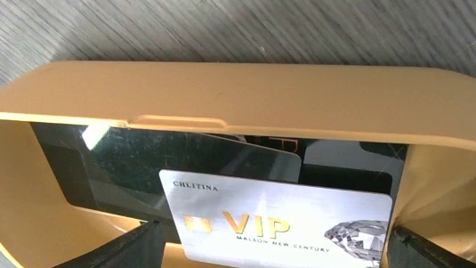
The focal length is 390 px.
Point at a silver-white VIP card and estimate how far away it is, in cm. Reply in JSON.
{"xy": [294, 230], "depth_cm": 14.6}
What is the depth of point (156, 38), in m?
0.124
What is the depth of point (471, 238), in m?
0.135
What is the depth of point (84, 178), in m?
0.156
